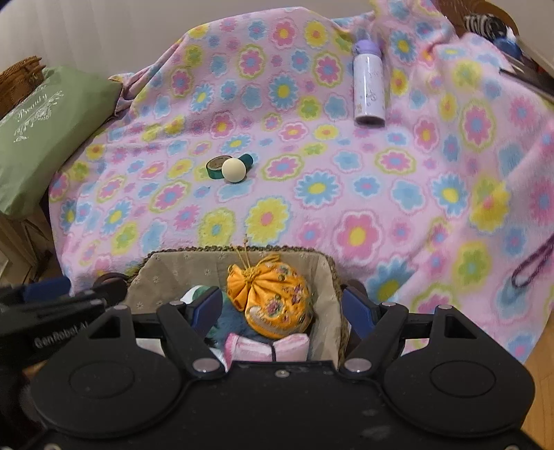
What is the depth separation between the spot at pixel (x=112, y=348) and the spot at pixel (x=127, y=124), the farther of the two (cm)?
Along the optical axis, the spot at pixel (x=127, y=124) is offset behind the spot at pixel (x=112, y=348) by 51.0 cm.
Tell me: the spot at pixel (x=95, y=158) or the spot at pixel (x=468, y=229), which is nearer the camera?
Depth-wise, of the spot at pixel (x=95, y=158) and the spot at pixel (x=468, y=229), the nearer is the spot at pixel (x=468, y=229).
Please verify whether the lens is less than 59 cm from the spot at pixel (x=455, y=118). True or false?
true
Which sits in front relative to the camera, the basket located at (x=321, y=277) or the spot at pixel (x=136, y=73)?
Weighing the basket located at (x=321, y=277) against the spot at pixel (x=136, y=73) for camera distance, the nearer is the basket located at (x=321, y=277).
